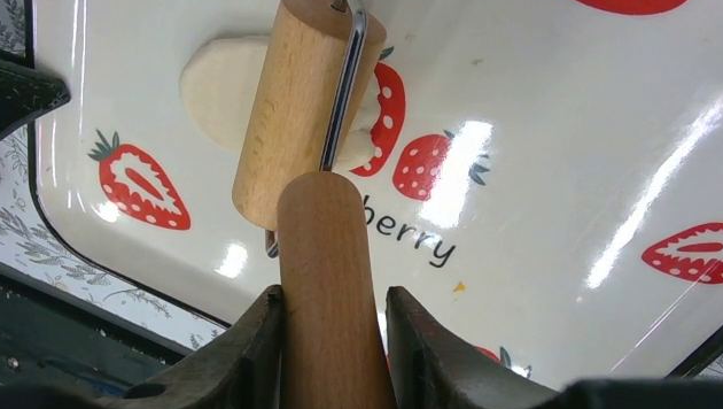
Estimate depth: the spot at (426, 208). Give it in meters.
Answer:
I'd estimate 0.241 m.
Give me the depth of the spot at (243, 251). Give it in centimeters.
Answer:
The depth is 28.0 cm.
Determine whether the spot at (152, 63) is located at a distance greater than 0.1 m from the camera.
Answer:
Yes.
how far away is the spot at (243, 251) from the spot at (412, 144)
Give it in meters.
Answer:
About 0.117 m, straight-line.
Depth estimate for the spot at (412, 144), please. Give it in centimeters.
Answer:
Close to 22.8 cm.
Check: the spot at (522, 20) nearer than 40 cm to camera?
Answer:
Yes.
